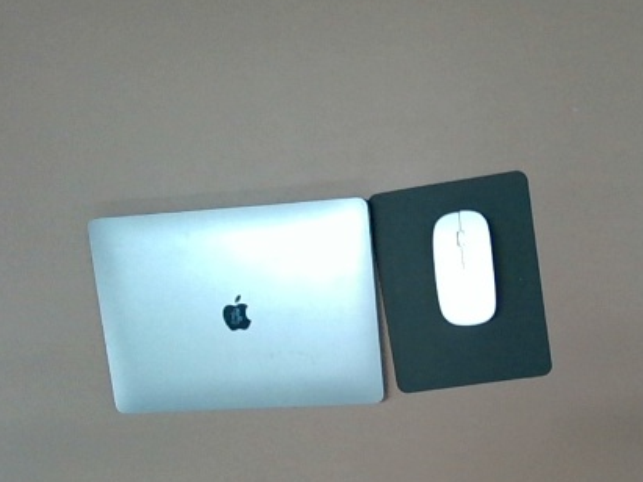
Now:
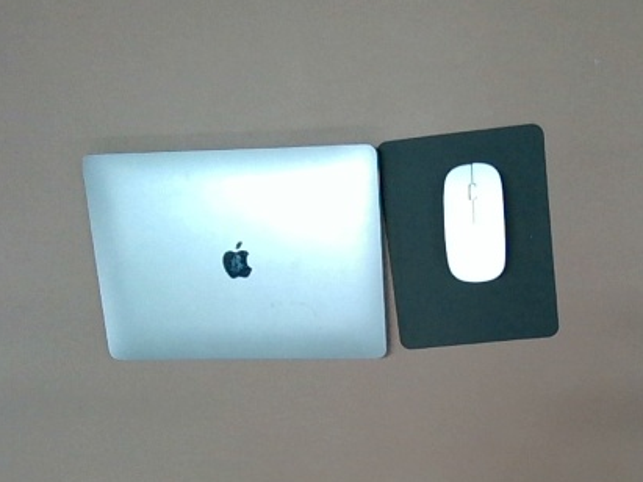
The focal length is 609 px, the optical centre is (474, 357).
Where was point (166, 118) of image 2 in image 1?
[166, 180]
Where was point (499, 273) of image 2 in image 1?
[491, 315]
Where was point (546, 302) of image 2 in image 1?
[539, 342]
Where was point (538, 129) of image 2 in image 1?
[523, 175]
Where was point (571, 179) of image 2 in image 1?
[557, 221]
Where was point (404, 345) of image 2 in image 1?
[401, 389]
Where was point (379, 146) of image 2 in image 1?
[369, 198]
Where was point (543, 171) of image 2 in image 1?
[529, 215]
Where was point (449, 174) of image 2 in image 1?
[438, 222]
